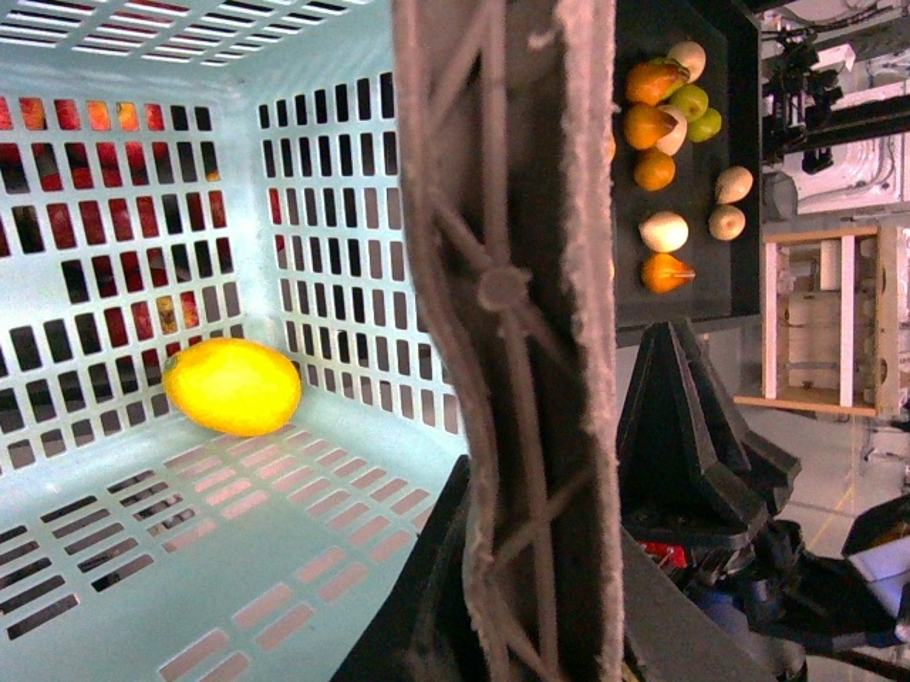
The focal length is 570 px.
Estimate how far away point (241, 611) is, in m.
0.228
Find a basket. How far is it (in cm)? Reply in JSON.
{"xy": [201, 148], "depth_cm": 31.6}
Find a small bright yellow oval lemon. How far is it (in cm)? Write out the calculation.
Position in the image: (235, 387)
Edges: (165, 366), (297, 403)
Size in pixels = √((297 − 165)² + (403 − 366)²) = 137 px
Real size ≈ 7.7 cm
Distance = focal length × real size / size in pixels = 570 × 7.7 / 137 = 32.0 cm
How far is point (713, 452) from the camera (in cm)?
20.7
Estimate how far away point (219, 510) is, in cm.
28.5
